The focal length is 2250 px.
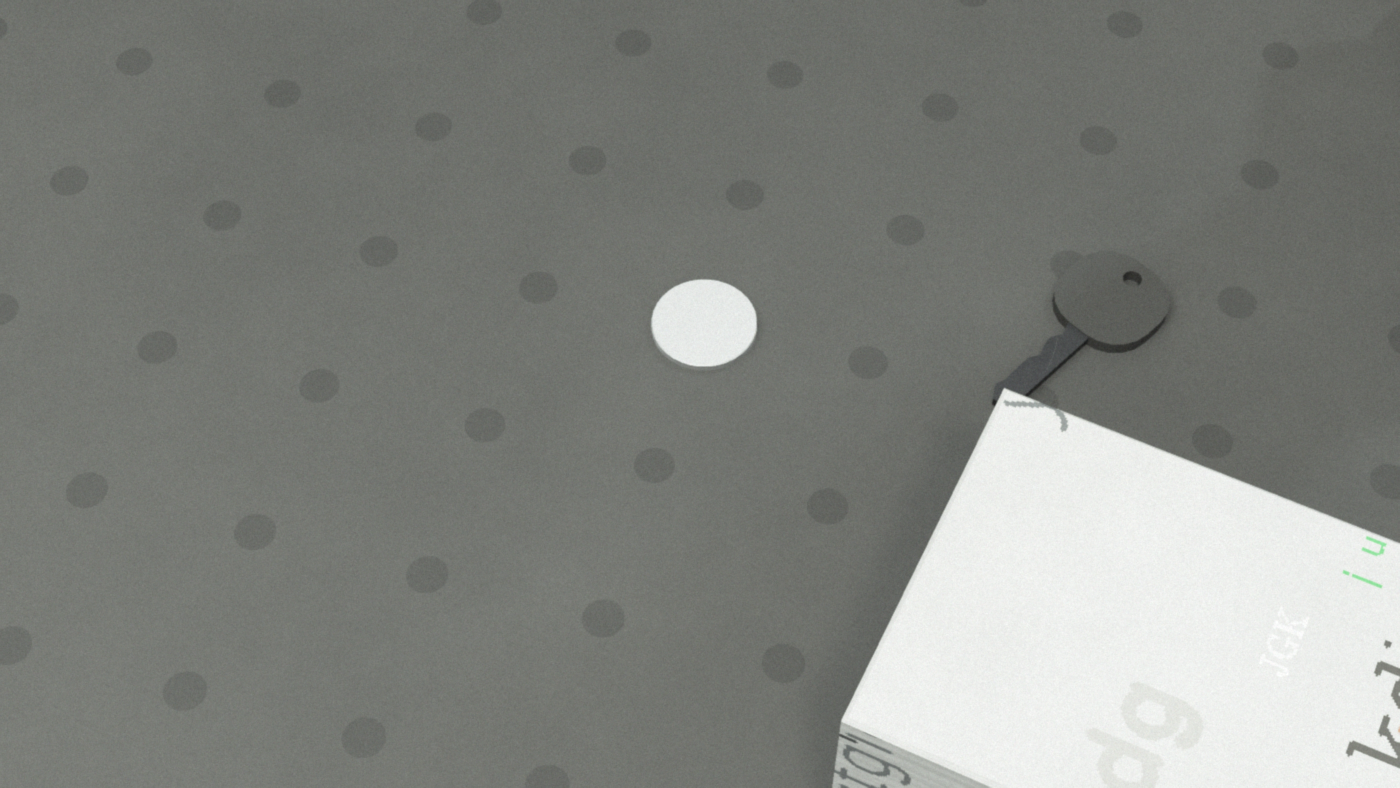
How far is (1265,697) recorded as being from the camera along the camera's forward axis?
1.126 feet

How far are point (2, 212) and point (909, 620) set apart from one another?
0.235m

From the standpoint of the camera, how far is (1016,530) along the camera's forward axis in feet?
1.178

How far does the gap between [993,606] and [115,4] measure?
0.885ft

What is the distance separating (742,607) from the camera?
0.428m

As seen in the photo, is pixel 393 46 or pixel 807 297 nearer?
pixel 807 297

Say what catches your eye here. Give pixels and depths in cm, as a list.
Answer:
- key [1095, 315]: 46.2 cm

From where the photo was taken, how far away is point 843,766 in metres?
0.354

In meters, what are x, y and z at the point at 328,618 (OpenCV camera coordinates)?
(-0.070, 0.043, 0.427)

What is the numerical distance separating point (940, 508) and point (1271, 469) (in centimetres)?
6.7

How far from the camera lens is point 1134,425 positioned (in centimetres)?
45.1

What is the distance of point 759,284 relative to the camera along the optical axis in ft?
1.542

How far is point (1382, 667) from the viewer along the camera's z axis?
13.63 inches

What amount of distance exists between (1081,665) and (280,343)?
19.2 centimetres

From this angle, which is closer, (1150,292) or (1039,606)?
(1039,606)

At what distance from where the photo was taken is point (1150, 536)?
359 millimetres

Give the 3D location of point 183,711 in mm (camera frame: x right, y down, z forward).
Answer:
(-96, 59, 416)

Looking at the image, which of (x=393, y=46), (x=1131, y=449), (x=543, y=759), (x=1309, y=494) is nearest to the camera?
(x=1131, y=449)
